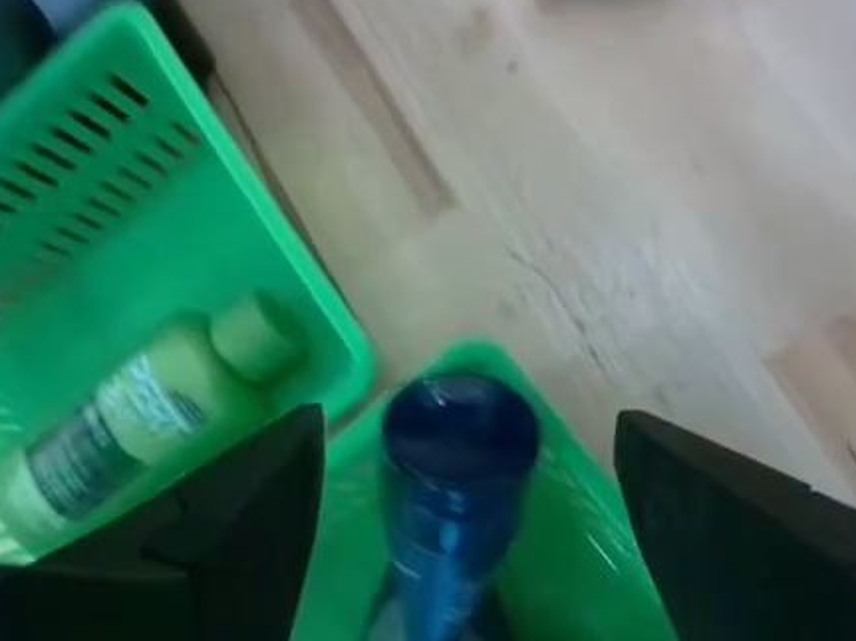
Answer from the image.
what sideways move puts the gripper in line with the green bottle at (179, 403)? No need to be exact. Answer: 3in to the left
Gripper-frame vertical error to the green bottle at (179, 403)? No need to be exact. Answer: 1in down
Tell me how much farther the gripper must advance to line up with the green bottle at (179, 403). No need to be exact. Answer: 2in
